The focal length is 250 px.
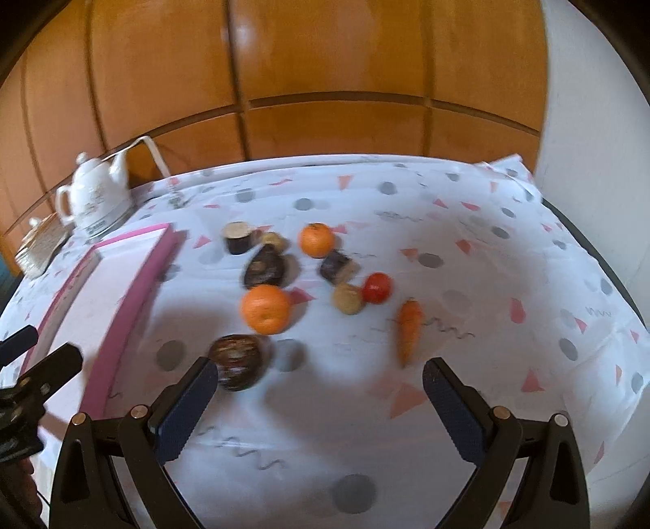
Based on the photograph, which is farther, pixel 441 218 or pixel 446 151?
pixel 446 151

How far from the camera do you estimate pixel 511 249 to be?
0.910 ft

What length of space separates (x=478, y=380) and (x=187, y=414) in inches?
7.61

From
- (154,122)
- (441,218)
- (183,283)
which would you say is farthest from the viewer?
(154,122)

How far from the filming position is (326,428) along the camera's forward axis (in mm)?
143

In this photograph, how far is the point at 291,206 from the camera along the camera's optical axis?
0.368 m

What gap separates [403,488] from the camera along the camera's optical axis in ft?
0.354

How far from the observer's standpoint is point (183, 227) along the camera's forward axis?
1.103ft

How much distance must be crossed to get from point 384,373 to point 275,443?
93mm

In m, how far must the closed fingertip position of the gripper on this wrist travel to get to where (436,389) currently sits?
0.062

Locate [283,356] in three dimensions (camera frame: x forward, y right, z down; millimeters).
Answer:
(187, -28, 56)

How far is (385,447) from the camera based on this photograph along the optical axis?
0.427ft

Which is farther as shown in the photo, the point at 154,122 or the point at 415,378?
the point at 154,122

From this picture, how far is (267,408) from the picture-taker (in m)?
0.154

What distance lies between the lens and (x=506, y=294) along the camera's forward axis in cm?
21.8

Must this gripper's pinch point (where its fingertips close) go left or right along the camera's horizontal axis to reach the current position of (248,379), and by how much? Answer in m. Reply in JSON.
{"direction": "left", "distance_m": 0.051}

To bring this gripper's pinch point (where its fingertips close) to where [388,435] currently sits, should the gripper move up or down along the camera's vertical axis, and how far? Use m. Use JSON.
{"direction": "down", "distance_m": 0.062}

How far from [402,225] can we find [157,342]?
323mm

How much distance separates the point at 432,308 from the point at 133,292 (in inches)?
11.88

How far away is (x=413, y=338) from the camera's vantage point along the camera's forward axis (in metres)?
0.182

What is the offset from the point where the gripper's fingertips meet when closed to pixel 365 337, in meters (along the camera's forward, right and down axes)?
(0.069, 0.036, 0.008)

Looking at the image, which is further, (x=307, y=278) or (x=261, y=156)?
(x=261, y=156)

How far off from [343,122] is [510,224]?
0.374 meters

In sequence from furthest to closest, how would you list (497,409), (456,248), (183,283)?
(456,248), (183,283), (497,409)

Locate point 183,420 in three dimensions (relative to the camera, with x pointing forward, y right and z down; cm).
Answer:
(6.9, -4.8, 4.9)

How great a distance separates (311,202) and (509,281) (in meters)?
0.301

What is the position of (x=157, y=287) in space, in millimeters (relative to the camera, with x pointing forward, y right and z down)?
(247, -190, 4)
